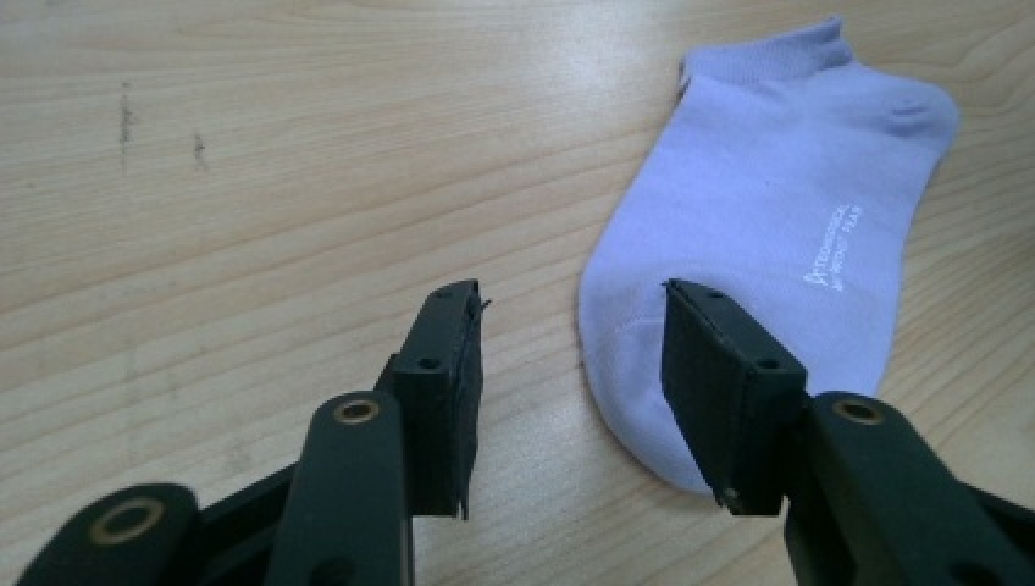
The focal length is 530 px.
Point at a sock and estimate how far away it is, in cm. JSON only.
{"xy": [762, 213], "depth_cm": 15.8}
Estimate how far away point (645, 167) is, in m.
0.166
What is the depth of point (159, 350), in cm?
12.5
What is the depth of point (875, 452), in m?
0.059
